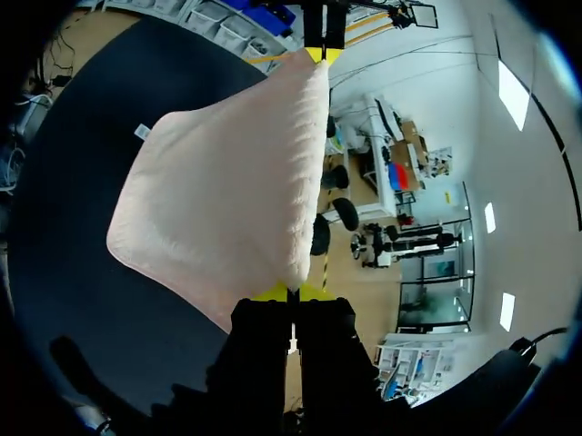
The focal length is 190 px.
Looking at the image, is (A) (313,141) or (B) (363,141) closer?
(A) (313,141)

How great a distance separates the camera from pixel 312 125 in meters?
0.123

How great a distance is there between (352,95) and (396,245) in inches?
79.30

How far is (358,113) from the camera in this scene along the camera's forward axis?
204.1 cm

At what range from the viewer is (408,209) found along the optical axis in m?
3.705

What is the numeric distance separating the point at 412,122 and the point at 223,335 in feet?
9.535

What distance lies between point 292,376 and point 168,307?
1609 mm

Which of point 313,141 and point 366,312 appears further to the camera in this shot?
point 366,312

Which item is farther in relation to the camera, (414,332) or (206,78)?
(414,332)

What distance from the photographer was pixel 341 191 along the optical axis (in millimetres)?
2177

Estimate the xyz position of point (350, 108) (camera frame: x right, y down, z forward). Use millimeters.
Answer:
(703, -1378, 2105)

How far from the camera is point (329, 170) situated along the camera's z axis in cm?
188.9

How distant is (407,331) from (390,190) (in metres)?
3.308

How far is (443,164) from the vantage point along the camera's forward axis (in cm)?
269.9

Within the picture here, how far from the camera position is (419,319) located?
115.96 inches

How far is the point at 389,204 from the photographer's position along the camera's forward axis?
1546 millimetres

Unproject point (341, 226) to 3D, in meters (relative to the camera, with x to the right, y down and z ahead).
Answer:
(0.523, 0.119, 2.143)

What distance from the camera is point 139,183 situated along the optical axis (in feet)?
0.745

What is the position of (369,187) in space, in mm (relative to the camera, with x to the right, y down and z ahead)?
(1168, -452, 2846)

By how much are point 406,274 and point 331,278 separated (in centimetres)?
278.4

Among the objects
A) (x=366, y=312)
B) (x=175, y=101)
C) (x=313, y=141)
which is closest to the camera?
(x=313, y=141)

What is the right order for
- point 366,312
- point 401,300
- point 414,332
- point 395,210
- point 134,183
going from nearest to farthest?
point 134,183
point 395,210
point 366,312
point 414,332
point 401,300

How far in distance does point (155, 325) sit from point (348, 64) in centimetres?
243.0
